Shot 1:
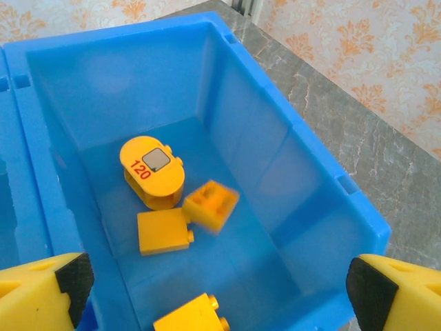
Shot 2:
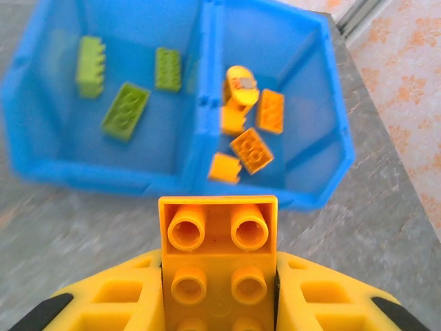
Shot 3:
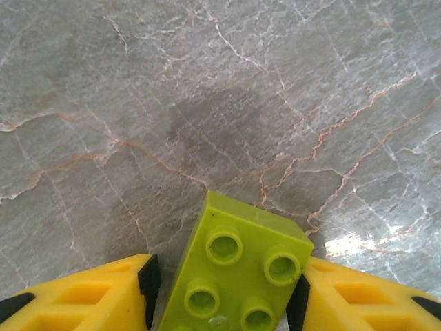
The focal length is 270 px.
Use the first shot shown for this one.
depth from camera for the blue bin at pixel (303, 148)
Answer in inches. 6.5 in
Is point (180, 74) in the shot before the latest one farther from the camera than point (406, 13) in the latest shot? yes
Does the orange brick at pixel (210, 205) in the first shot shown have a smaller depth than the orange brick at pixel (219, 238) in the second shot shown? no
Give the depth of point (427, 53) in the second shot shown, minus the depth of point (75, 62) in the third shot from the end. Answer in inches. 10.9 in
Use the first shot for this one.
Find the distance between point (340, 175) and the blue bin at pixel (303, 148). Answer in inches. 1.0 in
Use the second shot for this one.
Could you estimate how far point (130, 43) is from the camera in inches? 14.6 in
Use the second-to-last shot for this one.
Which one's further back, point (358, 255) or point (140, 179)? point (358, 255)
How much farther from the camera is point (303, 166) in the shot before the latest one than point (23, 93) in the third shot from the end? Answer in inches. 7.0 in
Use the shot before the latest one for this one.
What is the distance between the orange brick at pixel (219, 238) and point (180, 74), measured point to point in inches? 13.0 in
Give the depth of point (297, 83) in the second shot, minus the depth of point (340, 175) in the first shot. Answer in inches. 8.6 in
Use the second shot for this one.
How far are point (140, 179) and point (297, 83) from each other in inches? 9.9 in
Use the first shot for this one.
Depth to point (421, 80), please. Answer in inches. 13.7 in
